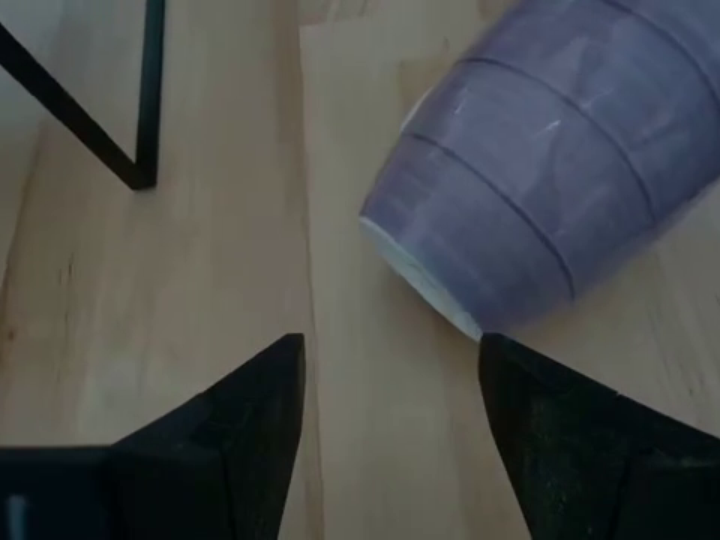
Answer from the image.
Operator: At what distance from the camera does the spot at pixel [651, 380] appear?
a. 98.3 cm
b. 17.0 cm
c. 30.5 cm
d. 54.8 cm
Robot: b
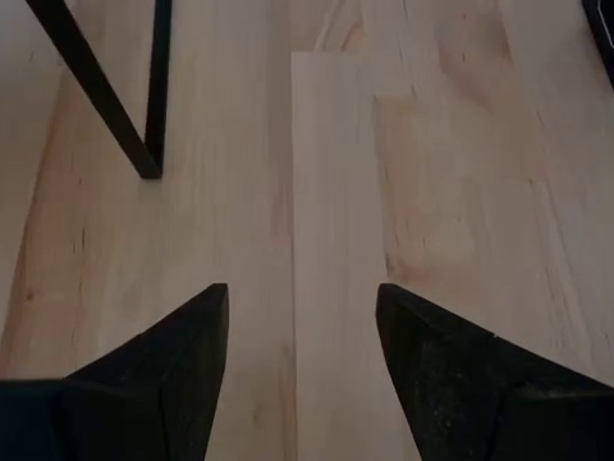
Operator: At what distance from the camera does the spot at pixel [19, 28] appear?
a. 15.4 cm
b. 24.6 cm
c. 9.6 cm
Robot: b
